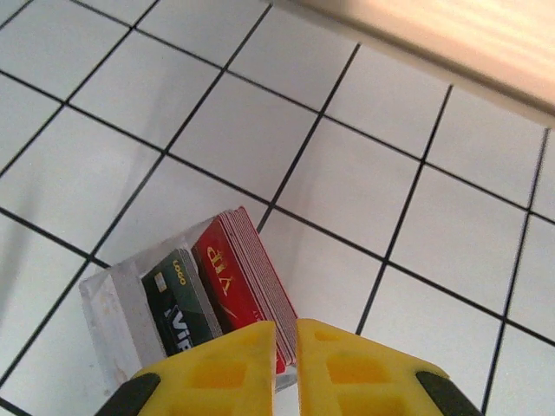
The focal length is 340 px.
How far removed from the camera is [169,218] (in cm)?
26.5

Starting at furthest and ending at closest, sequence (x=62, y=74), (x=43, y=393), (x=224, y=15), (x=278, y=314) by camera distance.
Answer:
(x=224, y=15) → (x=62, y=74) → (x=43, y=393) → (x=278, y=314)

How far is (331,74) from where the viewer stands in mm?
327

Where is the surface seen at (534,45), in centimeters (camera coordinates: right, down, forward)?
(23.5, -15.1, 31.0)

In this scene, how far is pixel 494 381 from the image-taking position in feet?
0.803

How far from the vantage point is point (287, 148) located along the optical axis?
295mm

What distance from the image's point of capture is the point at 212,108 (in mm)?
303

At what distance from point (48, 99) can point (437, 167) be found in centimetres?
34.4

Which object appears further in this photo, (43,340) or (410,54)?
(410,54)

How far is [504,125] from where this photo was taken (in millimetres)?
324

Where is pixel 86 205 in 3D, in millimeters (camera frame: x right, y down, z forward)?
(-148, -4, 263)

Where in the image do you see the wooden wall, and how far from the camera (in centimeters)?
(451, 42), 33.9 centimeters

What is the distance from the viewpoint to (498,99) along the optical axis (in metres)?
0.334

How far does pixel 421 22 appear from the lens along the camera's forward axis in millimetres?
336

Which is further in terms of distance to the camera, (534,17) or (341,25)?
(341,25)

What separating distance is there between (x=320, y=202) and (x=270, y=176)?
46 mm

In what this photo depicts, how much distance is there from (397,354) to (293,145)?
0.801 ft

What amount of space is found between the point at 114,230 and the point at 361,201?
19.6 centimetres
